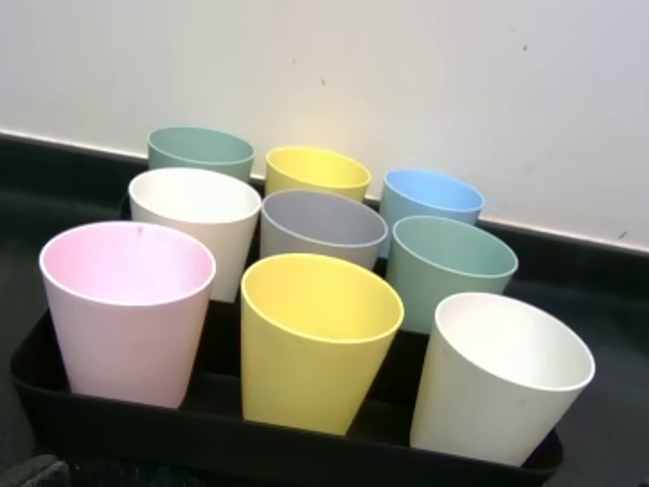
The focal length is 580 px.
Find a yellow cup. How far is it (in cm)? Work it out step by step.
Location: (320, 306)
Opposite edges: (302, 428), (329, 258)
Size in the image = sqrt((329 - 302)^2 + (428 - 258)^2) = 172 px
True size ≈ 9.0 cm
Depth = focal length * true size / size in the image = 580 * 9.0 / 172 = 30.3 cm
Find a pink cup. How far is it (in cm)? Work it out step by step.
Location: (128, 270)
Opposite edges: (107, 398), (133, 223)
Size in the image = sqrt((133 - 107)^2 + (398 - 223)^2) = 177 px
True size ≈ 8.8 cm
Depth = focal length * true size / size in the image = 580 * 8.8 / 177 = 28.8 cm
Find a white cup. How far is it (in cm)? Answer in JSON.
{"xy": [524, 389], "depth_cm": 24.2}
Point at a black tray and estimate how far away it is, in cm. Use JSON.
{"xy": [200, 437], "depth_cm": 26.7}
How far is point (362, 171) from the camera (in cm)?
44.5
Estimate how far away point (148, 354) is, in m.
0.259
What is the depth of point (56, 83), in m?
0.450
